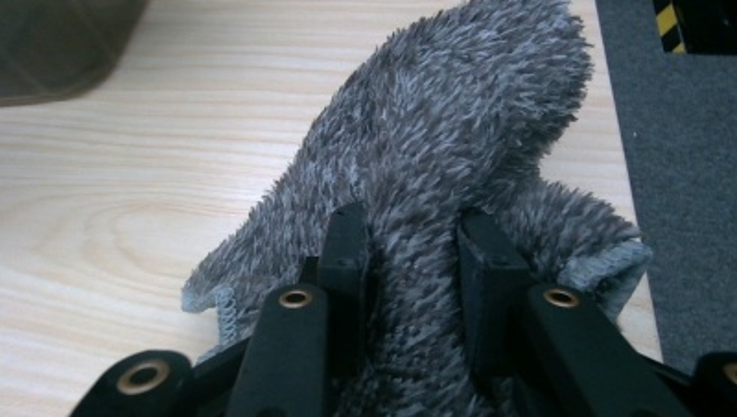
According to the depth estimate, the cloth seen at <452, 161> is 9.2 cm from the camera.
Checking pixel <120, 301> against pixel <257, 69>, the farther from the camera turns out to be pixel <257, 69>.
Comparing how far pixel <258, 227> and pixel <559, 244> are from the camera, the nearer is pixel <559, 244>.
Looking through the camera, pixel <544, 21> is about 10.0 cm away.
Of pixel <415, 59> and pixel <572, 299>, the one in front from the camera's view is pixel <572, 299>.
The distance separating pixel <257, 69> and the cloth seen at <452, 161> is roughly 16.6 cm.
